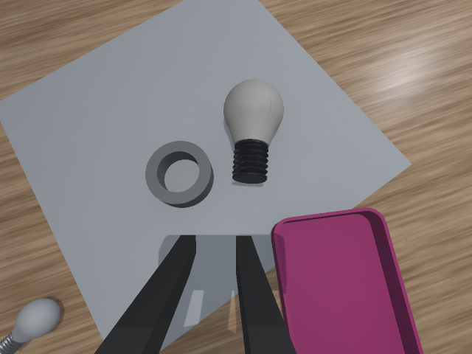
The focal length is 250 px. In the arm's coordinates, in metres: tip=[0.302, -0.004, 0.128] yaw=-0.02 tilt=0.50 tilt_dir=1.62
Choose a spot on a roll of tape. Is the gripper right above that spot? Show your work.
Roll of tape: at (167, 159)
Where the gripper would land: (223, 245)
Error right in the image ≈ -0.045 m
Error up in the image ≈ 0.064 m
Image right, in the arm's axes = (cos(yaw), sin(yaw)) = (cos(-0.02), sin(-0.02)) = (1.000, -0.020)
Image up, in the arm's axes = (-sin(yaw), cos(yaw)) = (0.020, 1.000)
Move = error right × image right + error up × image up = -0.045 × (1.000, -0.020) + 0.064 × (0.020, 1.000) = (-0.044, 0.065) m
New position = tip + move = (0.302, -0.004) + (-0.044, 0.065) = (0.258, 0.061) m
Distance to move = √((-0.044)² + 0.065²) = 0.078 m
Lined up (within 0.02 m)? 0.078 ≥ 0.02, so no
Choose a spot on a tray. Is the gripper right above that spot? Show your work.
Tray: at (342, 285)
Where the gripper would land: (223, 245)
Error right in the image ≈ 0.086 m
Error up in the image ≈ -0.026 m
Image right, in the arm's axes = (cos(yaw), sin(yaw)) = (cos(-0.02), sin(-0.02)) = (1.000, -0.020)
Image up, in the arm's axes = (-sin(yaw), cos(yaw)) = (0.020, 1.000)
Move = error right × image right + error up × image up = 0.086 × (1.000, -0.020) + (-0.026) × (0.020, 1.000) = (0.085, -0.028) m
New position = tip + move = (0.302, -0.004) + (0.085, -0.028) = (0.387, -0.032) m
Distance to move = √(0.085² + (-0.028)²) = 0.089 m
Lined up (within 0.02 m)? 0.089 ≥ 0.02, so no
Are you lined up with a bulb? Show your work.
Bulb: at (252, 127)
Where the gripper would land: (223, 245)
Error right in the image ≈ 0.021 m
Error up in the image ≈ 0.078 m
Image right, in the arm's axes = (cos(yaw), sin(yaw)) = (cos(-0.02), sin(-0.02)) = (1.000, -0.020)
Image up, in the arm's axes = (-sin(yaw), cos(yaw)) = (0.020, 1.000)
Move = error right × image right + error up × image up = 0.021 × (1.000, -0.020) + 0.078 × (0.020, 1.000) = (0.023, 0.078) m
New position = tip + move = (0.302, -0.004) + (0.023, 0.078) = (0.325, 0.074) m
Distance to move = √(0.023² + 0.078²) = 0.081 m
Lined up (within 0.02 m)? 0.081 ≥ 0.02, so no
